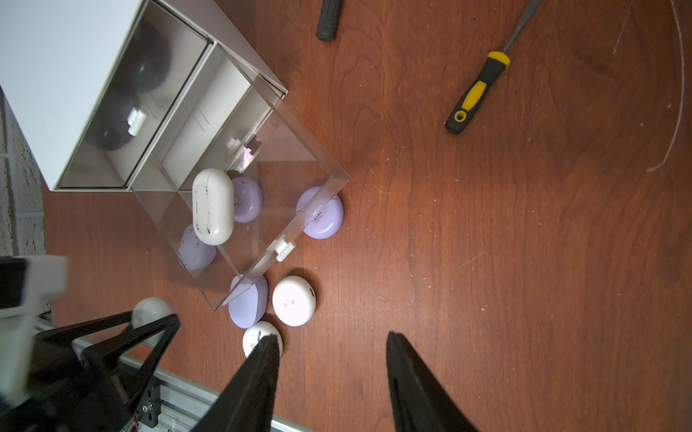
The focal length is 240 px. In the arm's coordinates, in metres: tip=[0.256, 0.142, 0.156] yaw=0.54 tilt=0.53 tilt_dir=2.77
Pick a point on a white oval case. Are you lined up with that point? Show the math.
White oval case: pixel (213, 206)
Going straight down, the gripper lands at: (389, 260)
Offset right in the picture ≈ -0.145 m
Offset up in the picture ≈ 0.048 m
Picture right, in the arm's axes = (cos(yaw), sin(yaw)) = (cos(0.54), sin(0.54)) = (0.858, 0.514)
Picture up, in the arm's axes = (-sin(yaw), cos(yaw)) = (-0.514, 0.858)
Move = offset right × picture right + offset up × picture up = -0.145 × (0.858, 0.514) + 0.048 × (-0.514, 0.858) = (-0.149, -0.033) m
Goal = tip + move = (0.256, 0.142) + (-0.149, -0.033) = (0.107, 0.109) m
Distance to move = √((-0.149)² + (-0.033)²) = 0.153 m
Lined up (within 0.02 m)? 0.153 ≥ 0.02, so no
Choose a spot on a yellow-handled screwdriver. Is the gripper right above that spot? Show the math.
Yellow-handled screwdriver: pixel (476, 94)
Going straight down, the gripper lands at: (389, 260)
Offset right in the picture ≈ 0.067 m
Offset up in the picture ≈ 0.131 m
Picture right, in the arm's axes = (cos(yaw), sin(yaw)) = (cos(0.54), sin(0.54)) = (0.858, 0.514)
Picture up, in the arm's axes = (-sin(yaw), cos(yaw)) = (-0.514, 0.858)
Move = offset right × picture right + offset up × picture up = 0.067 × (0.858, 0.514) + 0.131 × (-0.514, 0.858) = (-0.010, 0.147) m
Goal = tip + move = (0.256, 0.142) + (-0.010, 0.147) = (0.246, 0.289) m
Distance to move = √((-0.010)² + 0.147²) = 0.147 m
Lined up (within 0.02 m)? 0.147 ≥ 0.02, so no
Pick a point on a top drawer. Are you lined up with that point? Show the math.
Top drawer: pixel (112, 126)
Going straight down, the gripper lands at: (389, 260)
Offset right in the picture ≈ -0.179 m
Offset up in the picture ≈ 0.102 m
Picture right, in the arm's axes = (cos(yaw), sin(yaw)) = (cos(0.54), sin(0.54)) = (0.858, 0.514)
Picture up, in the arm's axes = (-sin(yaw), cos(yaw)) = (-0.514, 0.858)
Move = offset right × picture right + offset up × picture up = -0.179 × (0.858, 0.514) + 0.102 × (-0.514, 0.858) = (-0.206, -0.004) m
Goal = tip + move = (0.256, 0.142) + (-0.206, -0.004) = (0.050, 0.138) m
Distance to move = √((-0.206)² + (-0.004)²) = 0.206 m
Lined up (within 0.02 m)? 0.206 ≥ 0.02, so no
